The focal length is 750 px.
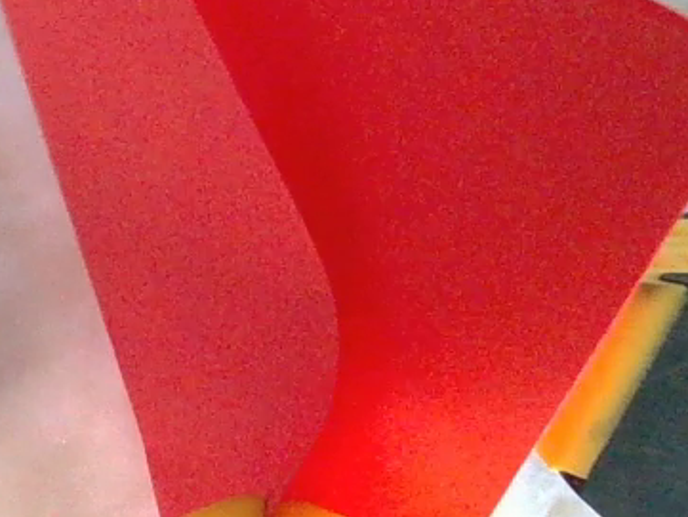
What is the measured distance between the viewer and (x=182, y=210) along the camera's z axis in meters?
0.104

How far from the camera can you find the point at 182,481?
4.75 inches

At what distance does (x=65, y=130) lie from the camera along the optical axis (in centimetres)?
10.6

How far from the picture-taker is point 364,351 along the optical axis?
10.3cm

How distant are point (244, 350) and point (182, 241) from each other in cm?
1.8

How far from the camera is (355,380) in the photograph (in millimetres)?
104

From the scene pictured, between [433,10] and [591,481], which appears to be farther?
[591,481]

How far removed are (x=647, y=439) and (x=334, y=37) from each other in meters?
0.074

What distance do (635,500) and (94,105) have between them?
0.100m

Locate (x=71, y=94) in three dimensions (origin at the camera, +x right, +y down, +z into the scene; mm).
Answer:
(-39, -23, 103)

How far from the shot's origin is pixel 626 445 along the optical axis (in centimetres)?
11.7

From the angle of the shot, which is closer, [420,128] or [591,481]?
[420,128]

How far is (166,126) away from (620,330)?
7.1 centimetres

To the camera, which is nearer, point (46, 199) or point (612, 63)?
point (612, 63)

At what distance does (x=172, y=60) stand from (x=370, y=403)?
0.053 metres

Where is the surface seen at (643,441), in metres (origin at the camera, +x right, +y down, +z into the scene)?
(0.044, 0.027, 0.116)

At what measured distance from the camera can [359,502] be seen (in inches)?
4.18

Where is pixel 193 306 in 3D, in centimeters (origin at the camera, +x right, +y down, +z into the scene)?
(-2.2, 0.7, 10.8)

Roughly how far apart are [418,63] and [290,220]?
0.025 meters

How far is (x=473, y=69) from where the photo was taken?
0.305ft

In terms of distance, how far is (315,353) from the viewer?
102 millimetres
